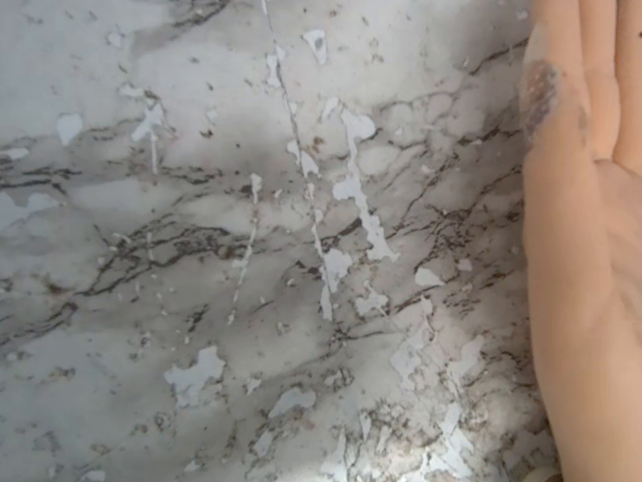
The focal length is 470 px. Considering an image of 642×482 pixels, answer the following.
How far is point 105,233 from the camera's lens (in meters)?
0.13

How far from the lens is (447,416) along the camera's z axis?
14.6cm

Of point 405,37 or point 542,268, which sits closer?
point 542,268

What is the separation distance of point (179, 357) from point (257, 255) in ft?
0.11

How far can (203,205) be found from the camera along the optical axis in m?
0.14

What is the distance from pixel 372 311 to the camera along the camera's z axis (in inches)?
5.64

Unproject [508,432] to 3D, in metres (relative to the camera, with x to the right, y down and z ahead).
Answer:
(0.062, 0.059, 0.150)

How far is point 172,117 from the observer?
135 mm

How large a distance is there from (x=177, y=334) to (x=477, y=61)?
12.2 centimetres

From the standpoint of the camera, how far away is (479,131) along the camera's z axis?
0.15m

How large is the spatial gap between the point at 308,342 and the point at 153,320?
0.139 ft

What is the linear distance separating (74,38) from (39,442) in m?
0.10

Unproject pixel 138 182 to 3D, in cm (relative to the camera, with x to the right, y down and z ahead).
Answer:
(-4.8, -1.4, 13.3)

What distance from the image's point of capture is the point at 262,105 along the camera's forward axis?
5.52 inches

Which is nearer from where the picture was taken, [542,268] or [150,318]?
[542,268]

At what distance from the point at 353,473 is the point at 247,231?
0.243 feet

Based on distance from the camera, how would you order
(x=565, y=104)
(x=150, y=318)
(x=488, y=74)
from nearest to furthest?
(x=565, y=104) < (x=150, y=318) < (x=488, y=74)

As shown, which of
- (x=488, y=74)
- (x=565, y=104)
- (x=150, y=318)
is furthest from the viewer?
(x=488, y=74)

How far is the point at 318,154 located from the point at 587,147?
7.2 cm

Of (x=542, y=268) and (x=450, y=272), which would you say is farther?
(x=450, y=272)

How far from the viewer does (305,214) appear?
14.1cm

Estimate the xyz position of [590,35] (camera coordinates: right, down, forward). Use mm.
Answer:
(75, -54, 128)

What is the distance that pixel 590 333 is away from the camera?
10.5 centimetres
